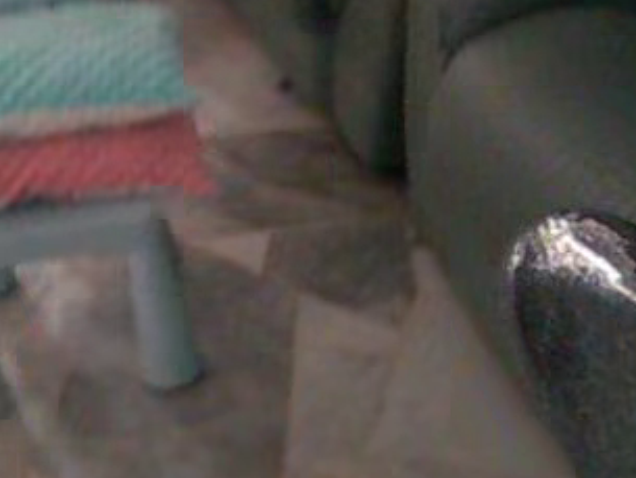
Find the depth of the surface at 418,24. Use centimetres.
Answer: 111.7 cm.
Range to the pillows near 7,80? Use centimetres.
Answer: 92.4 cm.
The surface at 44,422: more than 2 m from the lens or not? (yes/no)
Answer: No.
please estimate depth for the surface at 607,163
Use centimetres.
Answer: 85.3 cm.
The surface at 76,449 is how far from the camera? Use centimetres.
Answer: 110.0 cm.
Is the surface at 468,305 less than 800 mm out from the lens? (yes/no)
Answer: No.
